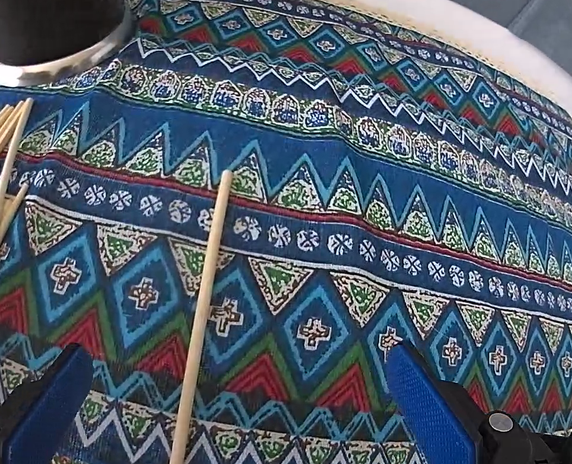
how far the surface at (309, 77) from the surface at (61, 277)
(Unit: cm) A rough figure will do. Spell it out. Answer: Nineteen centimetres.
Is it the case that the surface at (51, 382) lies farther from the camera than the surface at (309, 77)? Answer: No.
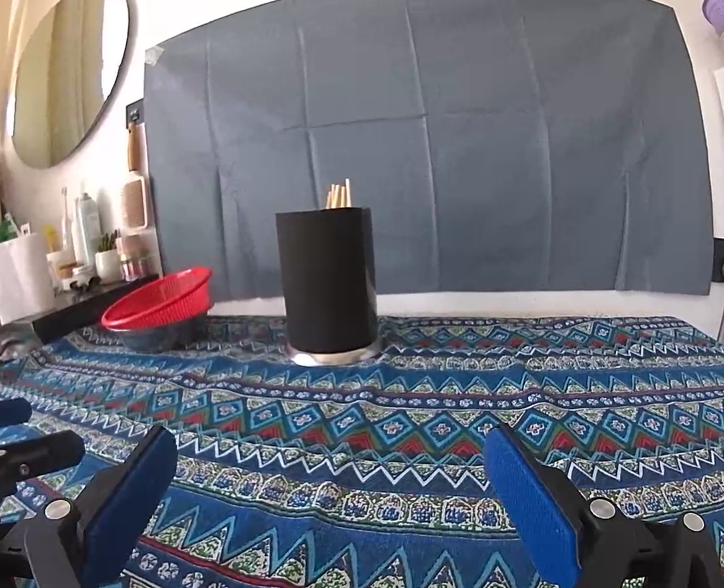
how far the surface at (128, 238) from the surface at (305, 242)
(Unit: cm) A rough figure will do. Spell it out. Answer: Fifty-six centimetres.
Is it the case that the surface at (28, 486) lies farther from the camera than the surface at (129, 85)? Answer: No.
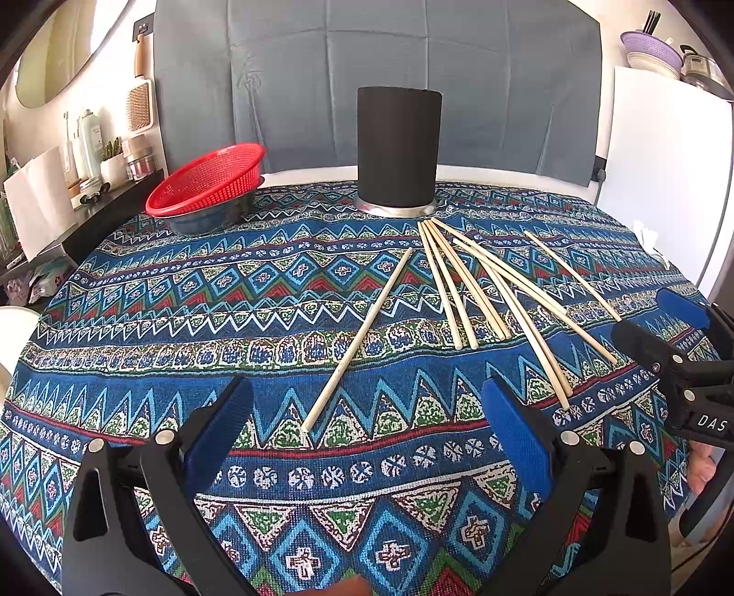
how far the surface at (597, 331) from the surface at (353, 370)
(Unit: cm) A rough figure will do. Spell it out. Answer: Twenty-one centimetres.
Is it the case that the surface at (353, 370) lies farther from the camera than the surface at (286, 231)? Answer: No.
